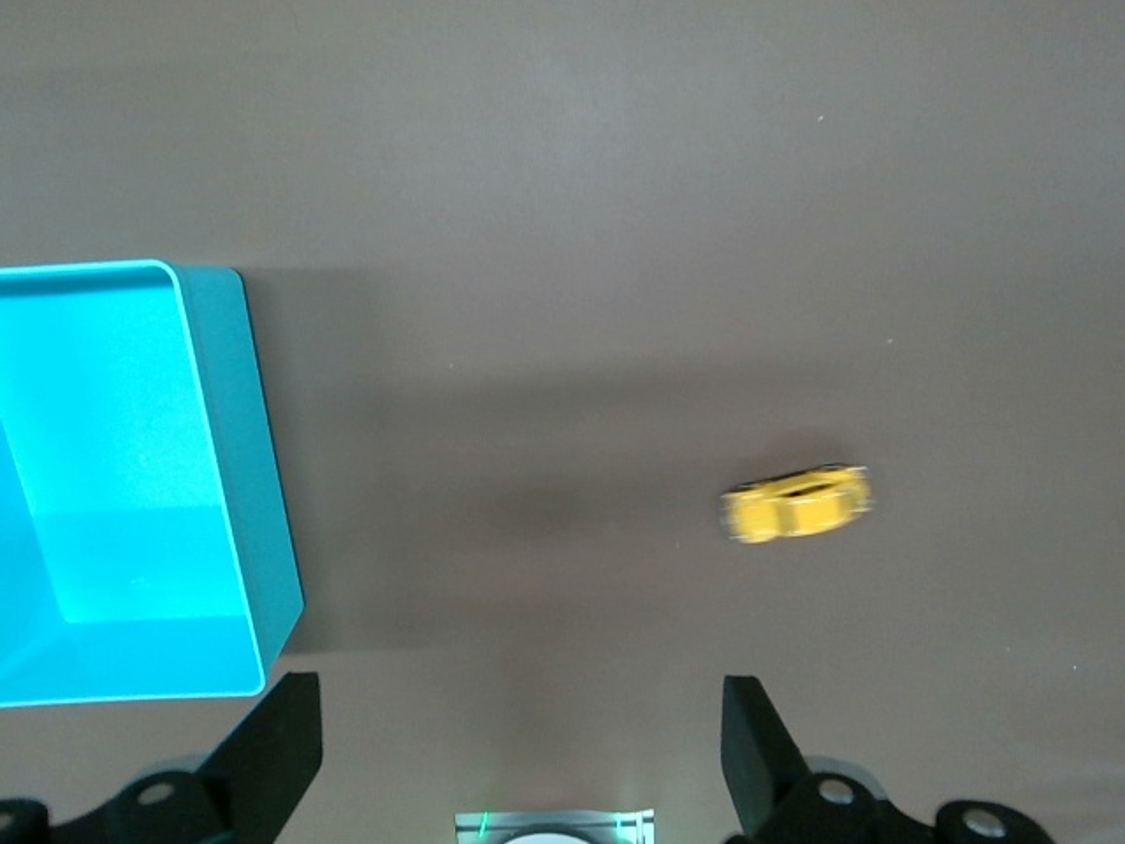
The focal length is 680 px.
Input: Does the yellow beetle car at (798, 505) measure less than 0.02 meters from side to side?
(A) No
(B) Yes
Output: A
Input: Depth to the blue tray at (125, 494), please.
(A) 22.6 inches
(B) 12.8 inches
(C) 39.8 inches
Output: A
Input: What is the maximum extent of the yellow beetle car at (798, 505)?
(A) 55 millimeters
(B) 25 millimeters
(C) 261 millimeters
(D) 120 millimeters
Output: D
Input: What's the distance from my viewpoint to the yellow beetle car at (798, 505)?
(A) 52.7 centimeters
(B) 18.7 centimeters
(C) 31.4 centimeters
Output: A
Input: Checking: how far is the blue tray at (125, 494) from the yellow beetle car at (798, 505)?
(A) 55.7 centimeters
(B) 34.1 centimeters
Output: A
